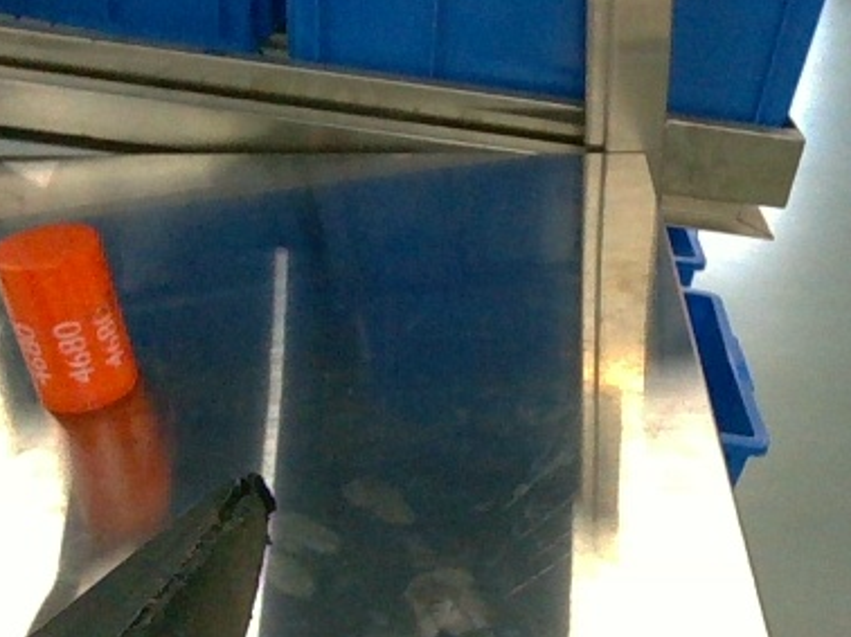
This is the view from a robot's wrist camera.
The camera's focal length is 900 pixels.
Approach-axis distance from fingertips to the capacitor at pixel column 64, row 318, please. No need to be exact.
0.28 m forward.

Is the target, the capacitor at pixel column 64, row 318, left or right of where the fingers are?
Hmm, left.

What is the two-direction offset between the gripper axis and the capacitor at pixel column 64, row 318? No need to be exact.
You'd move 0.24 m left and 0.15 m down.

